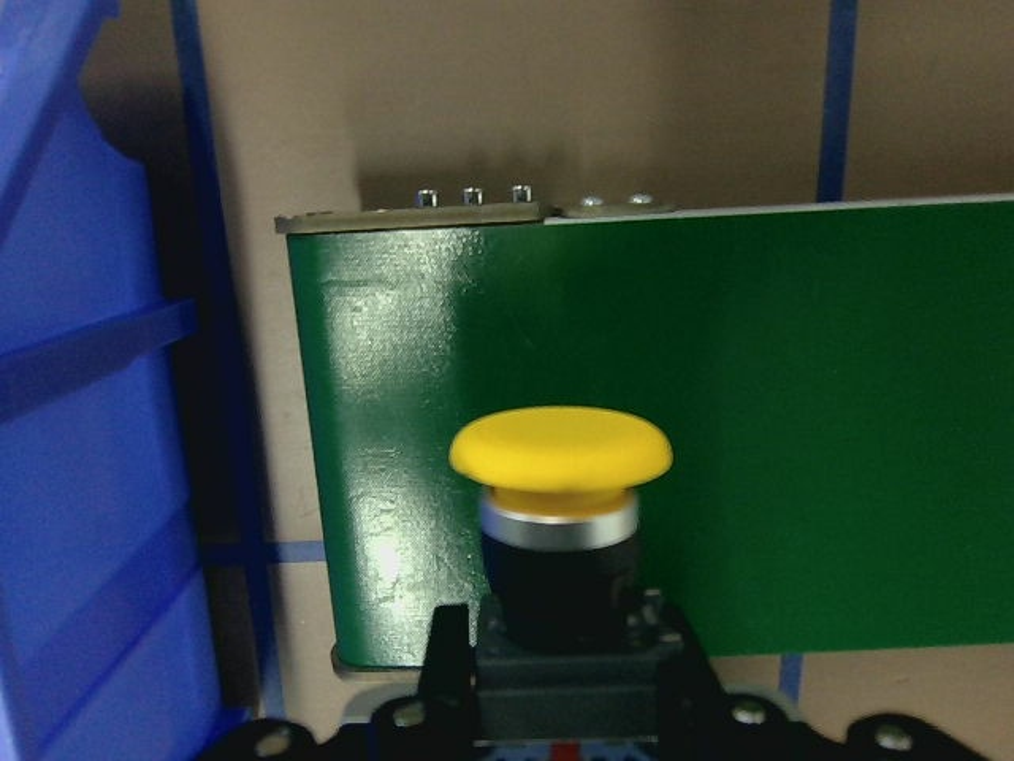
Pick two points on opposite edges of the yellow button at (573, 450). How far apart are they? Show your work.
Real span ≈ 4.6 cm
Endpoints: (450, 450), (670, 450)
Span in pixels = 670 − 450 = 220 px
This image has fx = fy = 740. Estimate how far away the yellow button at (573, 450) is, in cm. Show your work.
Depth = focal length × real span / span in pixels = 740 × 4.6 / 220 = 15.5 cm
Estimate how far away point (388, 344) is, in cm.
24.5
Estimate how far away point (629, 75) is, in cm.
27.9
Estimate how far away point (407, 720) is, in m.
0.113
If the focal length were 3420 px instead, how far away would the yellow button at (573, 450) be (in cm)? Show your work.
Depth = focal length × real span / span in pixels = 3420 × 4.6 / 220 = 71.5 cm
